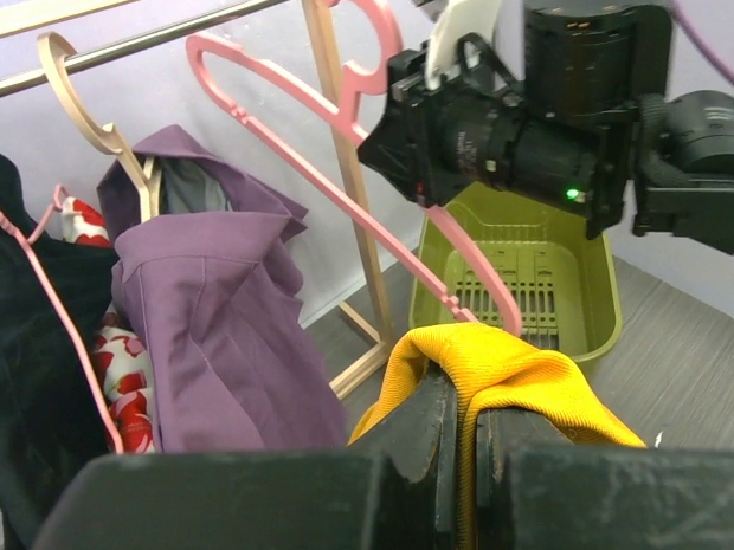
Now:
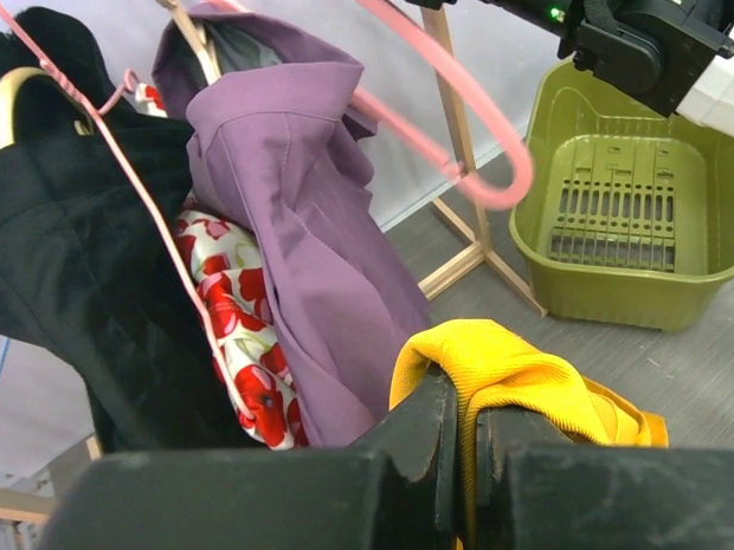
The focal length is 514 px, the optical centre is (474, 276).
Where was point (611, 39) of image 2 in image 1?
moved
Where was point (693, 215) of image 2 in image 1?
[570, 306]
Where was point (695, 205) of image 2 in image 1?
[571, 297]
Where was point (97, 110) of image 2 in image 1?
[27, 239]
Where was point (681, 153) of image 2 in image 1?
[556, 253]
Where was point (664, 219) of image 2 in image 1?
[547, 311]
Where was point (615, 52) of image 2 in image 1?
moved
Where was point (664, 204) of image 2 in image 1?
[546, 297]
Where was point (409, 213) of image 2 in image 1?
[313, 321]
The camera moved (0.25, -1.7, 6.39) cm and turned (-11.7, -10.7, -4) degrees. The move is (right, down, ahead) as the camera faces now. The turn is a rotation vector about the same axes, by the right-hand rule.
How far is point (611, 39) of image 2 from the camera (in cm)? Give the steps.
Same point in image 1: it moved, so can't triangulate
Depth ≈ 28.9 cm
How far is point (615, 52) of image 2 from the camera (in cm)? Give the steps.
Same point in image 1: it moved, so can't triangulate
Depth ≈ 29.5 cm
